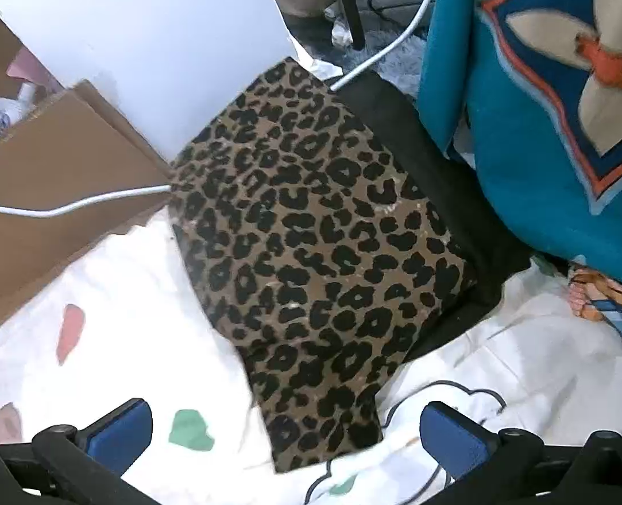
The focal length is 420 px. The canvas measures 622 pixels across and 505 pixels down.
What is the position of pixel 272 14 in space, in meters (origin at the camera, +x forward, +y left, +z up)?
(0.407, 0.038, 0.256)

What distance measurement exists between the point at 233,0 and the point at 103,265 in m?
0.34

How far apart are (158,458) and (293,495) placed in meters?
0.14

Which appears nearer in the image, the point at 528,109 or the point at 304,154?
the point at 528,109

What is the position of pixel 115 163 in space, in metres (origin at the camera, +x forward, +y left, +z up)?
(0.450, 0.221, 0.107)

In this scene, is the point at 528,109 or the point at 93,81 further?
the point at 93,81

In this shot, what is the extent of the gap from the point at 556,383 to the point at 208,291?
29.2cm

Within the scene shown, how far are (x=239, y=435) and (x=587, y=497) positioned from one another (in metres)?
0.33

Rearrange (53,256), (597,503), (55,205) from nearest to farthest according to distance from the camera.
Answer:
(597,503), (55,205), (53,256)

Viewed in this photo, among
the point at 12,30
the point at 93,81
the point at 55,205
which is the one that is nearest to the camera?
the point at 12,30

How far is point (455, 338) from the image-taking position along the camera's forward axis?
0.33m

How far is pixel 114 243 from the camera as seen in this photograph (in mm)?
493

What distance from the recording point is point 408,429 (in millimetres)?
304

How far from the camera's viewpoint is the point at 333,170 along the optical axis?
37.7 centimetres

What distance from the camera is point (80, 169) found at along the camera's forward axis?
1.424 ft

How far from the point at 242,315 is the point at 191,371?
0.10 metres

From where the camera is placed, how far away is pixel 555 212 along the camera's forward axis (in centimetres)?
29.0

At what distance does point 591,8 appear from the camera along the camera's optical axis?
0.513 feet

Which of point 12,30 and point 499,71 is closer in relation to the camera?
point 499,71

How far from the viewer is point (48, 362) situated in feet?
1.52

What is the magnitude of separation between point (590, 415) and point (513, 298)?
0.395 ft

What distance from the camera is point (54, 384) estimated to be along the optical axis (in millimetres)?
443

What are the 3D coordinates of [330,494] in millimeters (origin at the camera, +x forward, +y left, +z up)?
(291, -16, -184)
